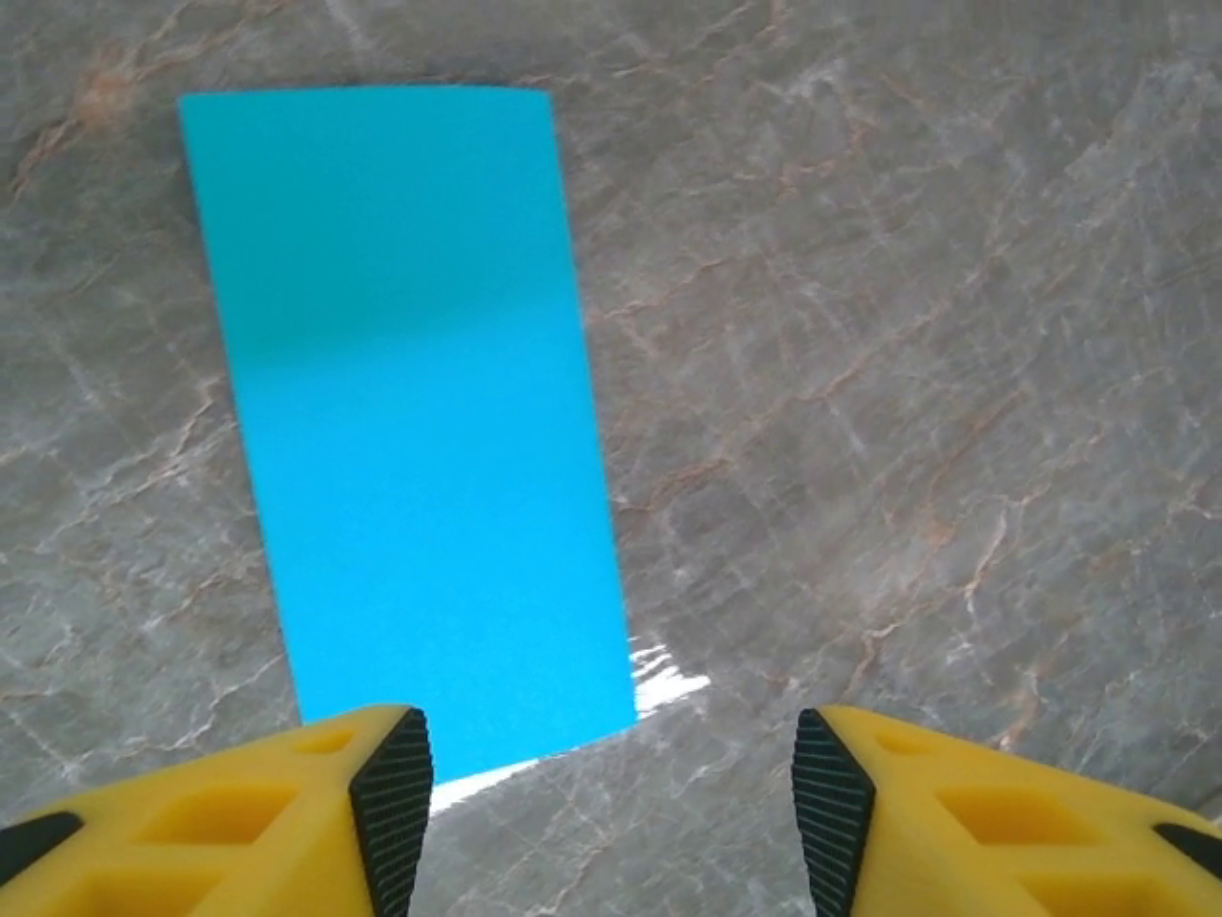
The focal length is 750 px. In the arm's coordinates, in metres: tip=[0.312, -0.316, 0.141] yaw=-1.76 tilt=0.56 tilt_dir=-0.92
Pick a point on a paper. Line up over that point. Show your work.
Paper: at (388, 234)
Spot straight below the gripper: (441, 567)
Error right in the image ≈ -0.012 m
Error up in the image ≈ 0.092 m
Image right, in the arm's axes = (cos(yaw), sin(yaw)) = (cos(-1.76), sin(-1.76)) = (-0.188, -0.982)
Image up, in the arm's axes = (-sin(yaw), cos(yaw)) = (0.982, -0.188)
Move = error right × image right + error up × image up = -0.012 × (-0.188, -0.982) + 0.092 × (0.982, -0.188) = (0.093, -0.006) m
Goal = tip + move = (0.312, -0.316) + (0.093, -0.006) = (0.405, -0.322) m
Length of the move = √(0.093² + (-0.006)²) = 0.093 m
Lined up already (within 0.02 m)? 0.093 ≥ 0.02, so no
